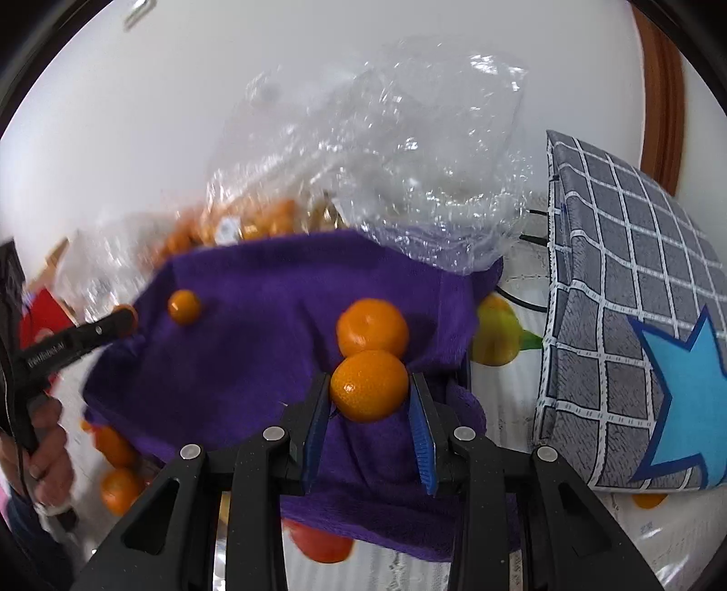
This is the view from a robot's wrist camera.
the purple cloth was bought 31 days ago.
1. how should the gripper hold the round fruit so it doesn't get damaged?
squeeze just firmly enough to stop it slipping, so the skin doesn't bruise or split.
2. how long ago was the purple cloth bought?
31 days ago
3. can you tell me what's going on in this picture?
a black gripper is holding a round orange fruit over a container lined with purple cloth, with a couple more fruits inside. another gripper and part of someone's hand show at the left, and there are clear plastic bags behind the container. a grey and white checked item with a blue star is on the right.
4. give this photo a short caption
picking fruit with a gripper
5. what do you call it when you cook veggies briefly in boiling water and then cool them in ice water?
blanching
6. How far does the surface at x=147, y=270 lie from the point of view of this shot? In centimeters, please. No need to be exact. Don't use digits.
thirty-two centimetres
